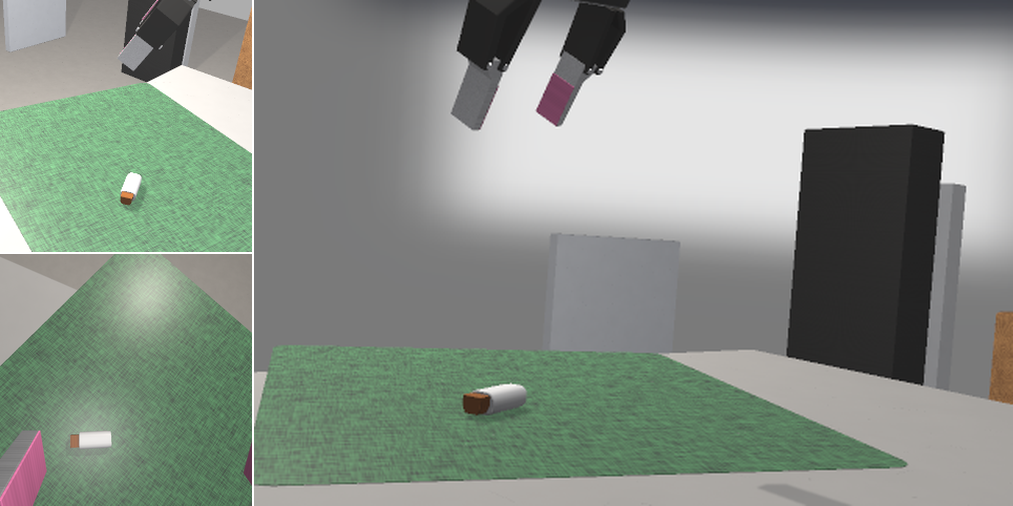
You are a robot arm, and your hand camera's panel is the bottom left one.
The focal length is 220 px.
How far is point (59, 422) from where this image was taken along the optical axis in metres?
0.28

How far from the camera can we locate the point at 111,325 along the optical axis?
0.32 m

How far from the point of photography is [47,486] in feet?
0.89

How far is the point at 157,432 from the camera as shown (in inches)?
12.11

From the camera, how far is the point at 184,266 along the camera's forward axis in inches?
57.39

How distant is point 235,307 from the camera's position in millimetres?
1480

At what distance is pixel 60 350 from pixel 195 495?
0.27 m

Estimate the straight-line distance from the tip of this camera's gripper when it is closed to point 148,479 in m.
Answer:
0.22

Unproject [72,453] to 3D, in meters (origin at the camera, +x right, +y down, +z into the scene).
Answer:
(-0.068, 0.095, 0.282)

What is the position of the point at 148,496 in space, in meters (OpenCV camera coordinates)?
(0.029, 0.151, 0.292)

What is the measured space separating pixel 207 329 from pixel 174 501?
25.0 centimetres

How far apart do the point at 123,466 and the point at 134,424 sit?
0.06 m

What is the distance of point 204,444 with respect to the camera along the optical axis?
0.32 metres

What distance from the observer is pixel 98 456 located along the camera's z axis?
288 mm

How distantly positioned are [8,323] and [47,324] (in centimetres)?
5.2

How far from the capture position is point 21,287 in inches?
11.91

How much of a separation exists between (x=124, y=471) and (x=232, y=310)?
1482 mm

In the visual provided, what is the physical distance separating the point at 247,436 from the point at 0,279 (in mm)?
414

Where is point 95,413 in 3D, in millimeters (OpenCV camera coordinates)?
(-41, 44, 295)
